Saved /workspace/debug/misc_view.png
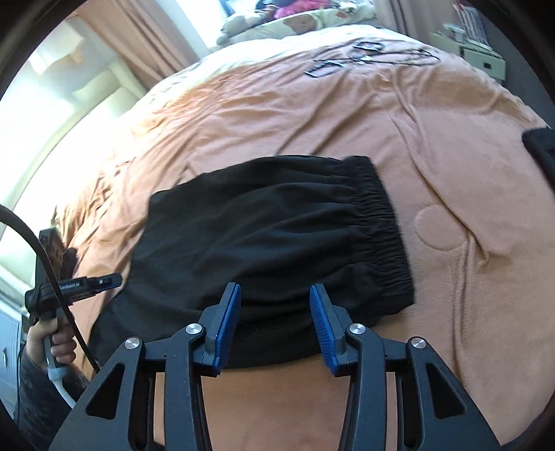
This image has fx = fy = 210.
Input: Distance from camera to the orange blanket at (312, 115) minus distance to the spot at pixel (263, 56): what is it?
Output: -363 millimeters.
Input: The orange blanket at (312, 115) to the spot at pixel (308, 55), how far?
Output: 497 millimeters.
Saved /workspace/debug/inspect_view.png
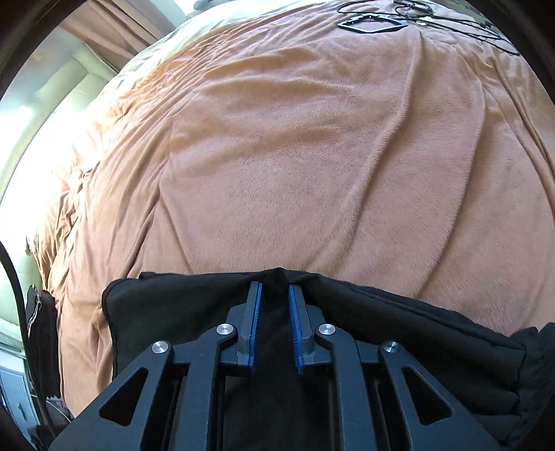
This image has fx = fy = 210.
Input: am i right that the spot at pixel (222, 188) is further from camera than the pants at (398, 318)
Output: Yes.
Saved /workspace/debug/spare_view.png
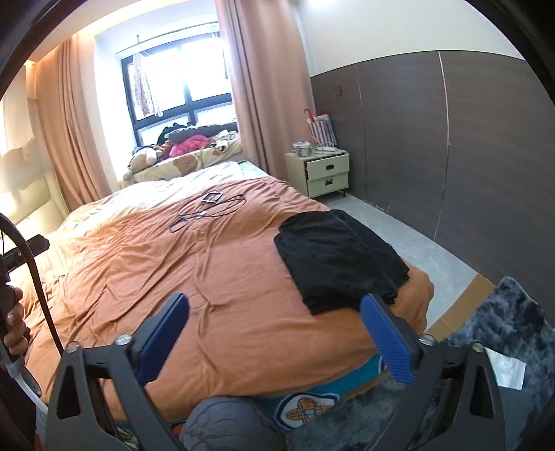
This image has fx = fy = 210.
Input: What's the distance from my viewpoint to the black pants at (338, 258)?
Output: 444 millimeters.
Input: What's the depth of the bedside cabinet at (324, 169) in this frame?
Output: 1540 millimeters.
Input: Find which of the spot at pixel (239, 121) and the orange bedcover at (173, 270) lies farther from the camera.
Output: The spot at pixel (239, 121).
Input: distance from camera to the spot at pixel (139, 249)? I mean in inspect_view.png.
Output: 191 millimeters.
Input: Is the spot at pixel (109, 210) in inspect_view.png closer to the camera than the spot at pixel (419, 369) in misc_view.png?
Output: No.
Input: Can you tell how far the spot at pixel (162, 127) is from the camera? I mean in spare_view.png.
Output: 2166 millimeters.
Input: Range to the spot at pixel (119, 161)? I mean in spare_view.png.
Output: 1611 millimeters.
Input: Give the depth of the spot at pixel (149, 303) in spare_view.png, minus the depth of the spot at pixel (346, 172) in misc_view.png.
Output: 292 millimeters.
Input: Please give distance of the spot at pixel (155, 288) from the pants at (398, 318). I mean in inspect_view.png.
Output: 159 millimeters.
